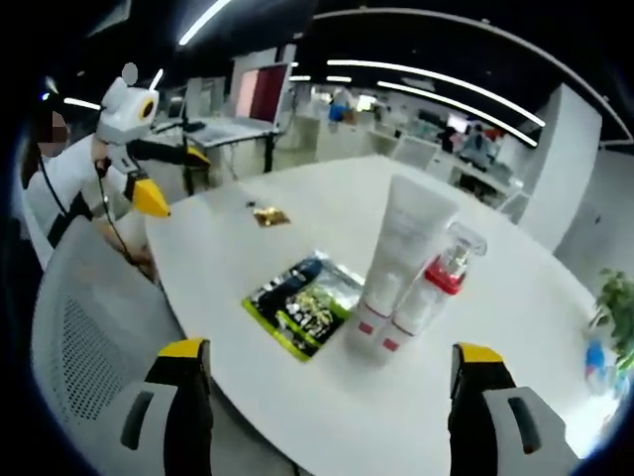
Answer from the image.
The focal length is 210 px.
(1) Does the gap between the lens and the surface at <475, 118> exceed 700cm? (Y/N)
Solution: N
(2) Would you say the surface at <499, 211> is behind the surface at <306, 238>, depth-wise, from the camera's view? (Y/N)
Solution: Y
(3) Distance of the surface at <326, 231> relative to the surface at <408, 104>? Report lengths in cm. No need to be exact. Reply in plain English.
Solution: Around 470cm, point to point.
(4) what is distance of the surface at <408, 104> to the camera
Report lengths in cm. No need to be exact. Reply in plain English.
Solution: Looks like 355cm.
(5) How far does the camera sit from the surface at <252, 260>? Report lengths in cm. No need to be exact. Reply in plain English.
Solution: I'd estimate 32cm.
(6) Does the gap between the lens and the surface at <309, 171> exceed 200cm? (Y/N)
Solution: N
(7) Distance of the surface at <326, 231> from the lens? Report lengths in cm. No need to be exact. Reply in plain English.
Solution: The surface at <326, 231> sits about 41cm away.
